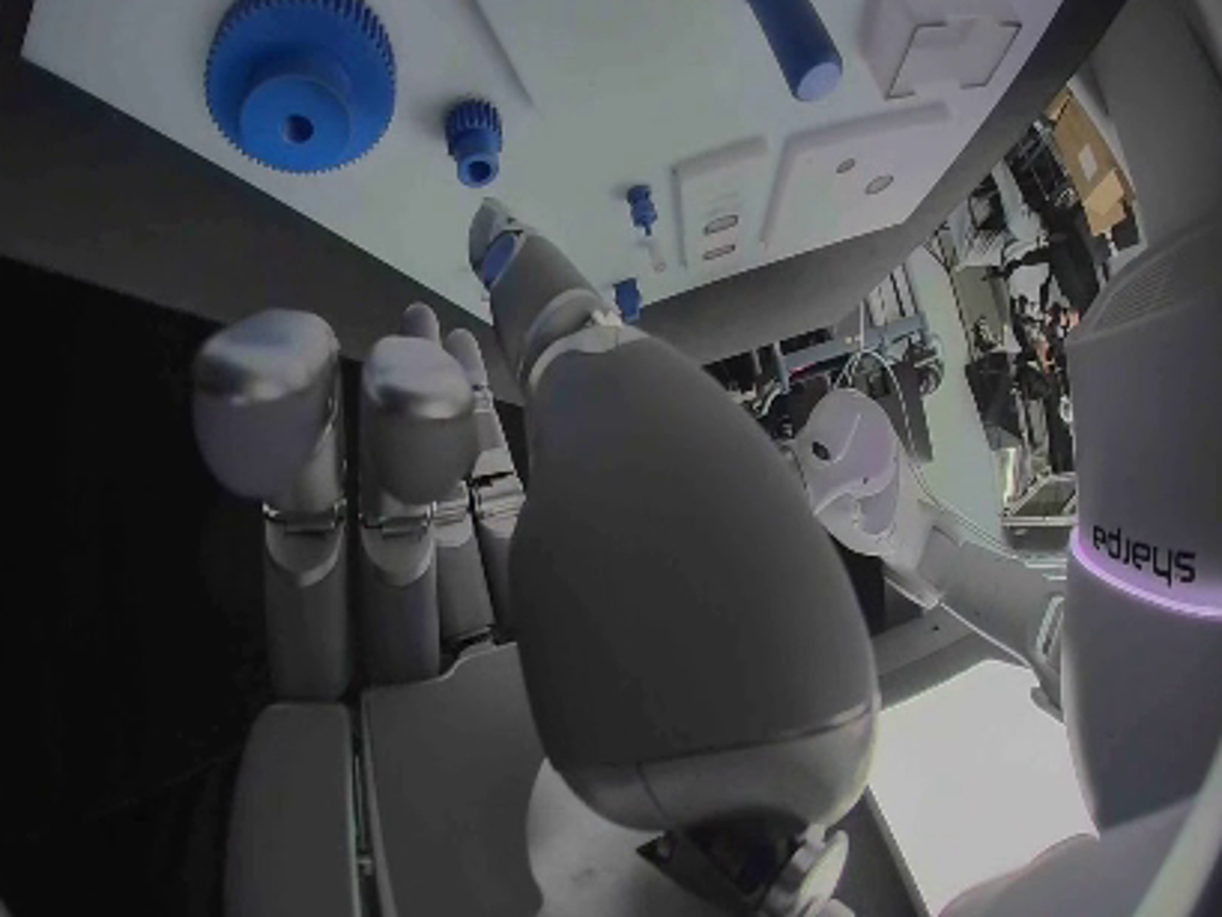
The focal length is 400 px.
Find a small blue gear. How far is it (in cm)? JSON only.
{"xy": [473, 135], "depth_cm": 12.6}
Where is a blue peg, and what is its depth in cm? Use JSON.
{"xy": [790, 19], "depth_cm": 7.7}
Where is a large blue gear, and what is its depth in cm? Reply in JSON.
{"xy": [303, 73], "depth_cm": 7.9}
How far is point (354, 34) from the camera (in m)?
0.082
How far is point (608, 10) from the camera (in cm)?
9.6
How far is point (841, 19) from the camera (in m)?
0.106
